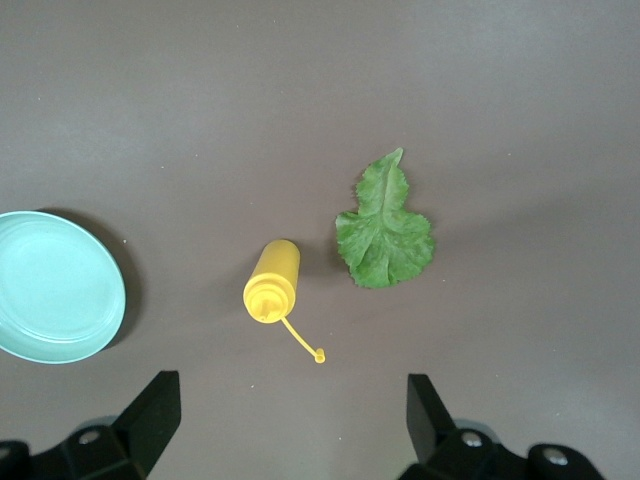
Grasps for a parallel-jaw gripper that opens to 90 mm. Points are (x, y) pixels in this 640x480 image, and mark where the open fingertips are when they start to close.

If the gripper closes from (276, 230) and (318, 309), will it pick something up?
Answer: No

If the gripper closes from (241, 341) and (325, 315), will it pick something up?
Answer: No

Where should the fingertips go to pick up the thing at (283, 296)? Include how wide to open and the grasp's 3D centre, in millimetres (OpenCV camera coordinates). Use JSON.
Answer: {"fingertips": [[236, 279], [306, 298]], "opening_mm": 68, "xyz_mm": [-48, 45, 368]}

